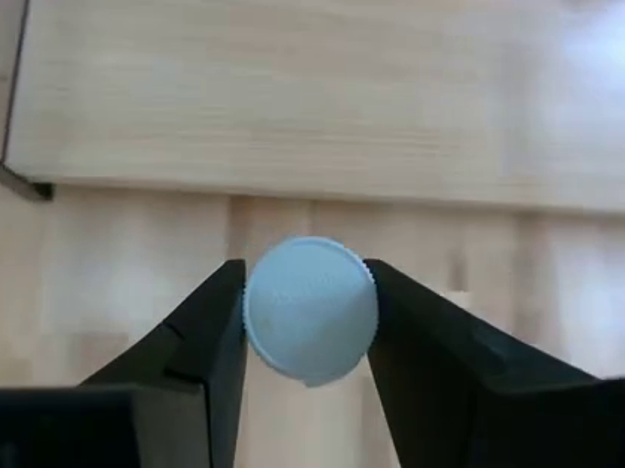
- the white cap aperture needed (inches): 1.0
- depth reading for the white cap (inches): 3.6
